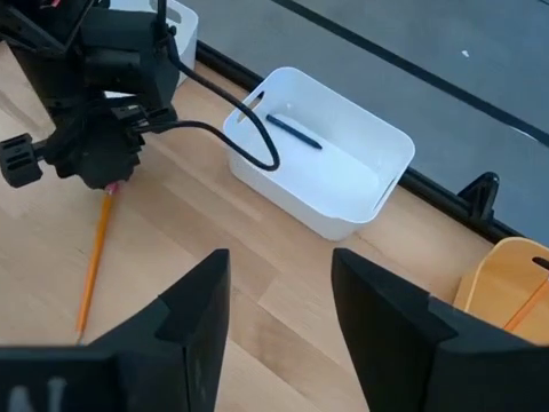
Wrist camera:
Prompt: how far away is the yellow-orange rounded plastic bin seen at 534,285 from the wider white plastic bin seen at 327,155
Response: The distance is about 28.3 cm.

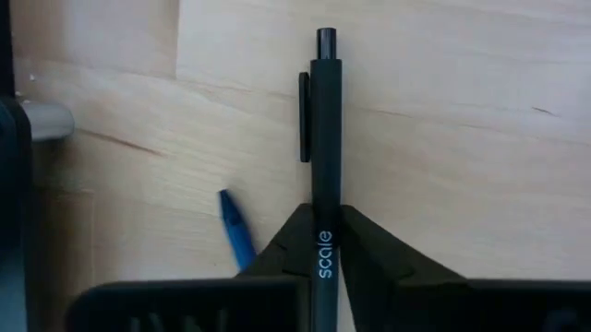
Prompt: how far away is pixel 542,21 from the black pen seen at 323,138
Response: The distance is about 7.5 cm.

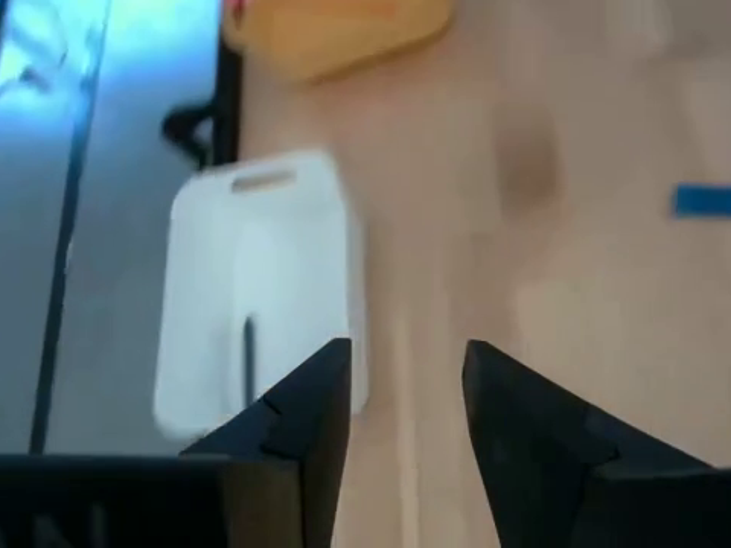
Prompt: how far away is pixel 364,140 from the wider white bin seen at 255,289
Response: The distance is about 16.6 cm.

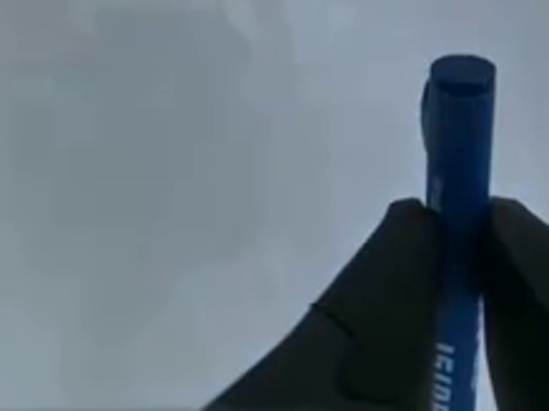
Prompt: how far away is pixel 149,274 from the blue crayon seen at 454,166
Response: The distance is about 9.7 cm.

